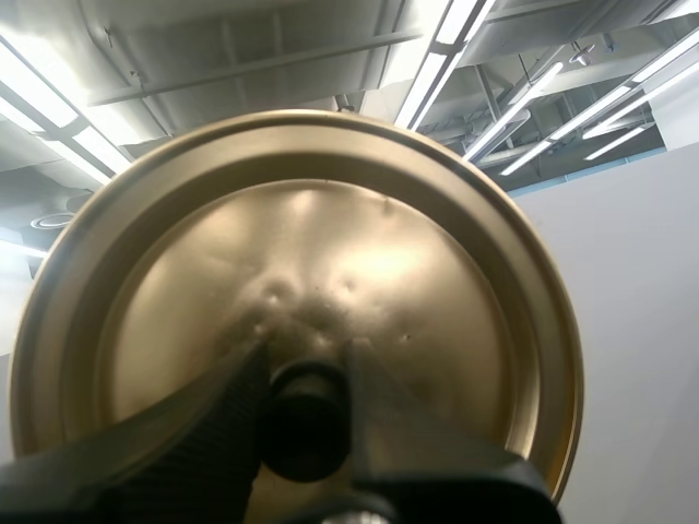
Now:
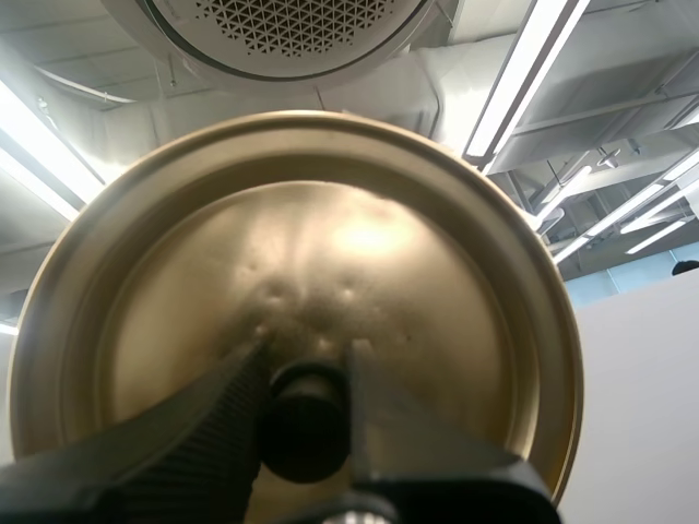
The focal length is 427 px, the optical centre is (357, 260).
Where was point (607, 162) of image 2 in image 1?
[580, 58]
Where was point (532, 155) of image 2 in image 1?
[504, 48]
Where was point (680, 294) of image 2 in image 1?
[638, 180]
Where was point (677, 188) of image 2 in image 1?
[643, 92]
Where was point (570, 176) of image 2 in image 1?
[541, 74]
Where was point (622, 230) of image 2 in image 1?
[584, 136]
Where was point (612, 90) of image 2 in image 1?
out of view
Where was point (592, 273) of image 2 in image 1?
[550, 178]
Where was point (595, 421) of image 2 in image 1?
hidden
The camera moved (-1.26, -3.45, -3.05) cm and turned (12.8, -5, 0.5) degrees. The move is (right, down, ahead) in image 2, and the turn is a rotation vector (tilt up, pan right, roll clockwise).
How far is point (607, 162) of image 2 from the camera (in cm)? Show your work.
Same point in image 1: (580, 58)
Lens distortion: small
Corrected for the turn = (580, 58) rotated by (-12.8, 5, -0.5) degrees = (609, 157)
Parallax in y = 157 - 162 = -5 px, too small to triangulate
Depth ~ 313.6 cm
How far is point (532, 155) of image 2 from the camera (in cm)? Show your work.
Same point in image 1: (504, 48)
Lens distortion: small
Corrected for the turn = (504, 48) rotated by (-12.8, 5, -0.5) degrees = (532, 151)
Parallax in y = 151 - 155 = -4 px, too small to triangulate
Depth ~ 268.1 cm
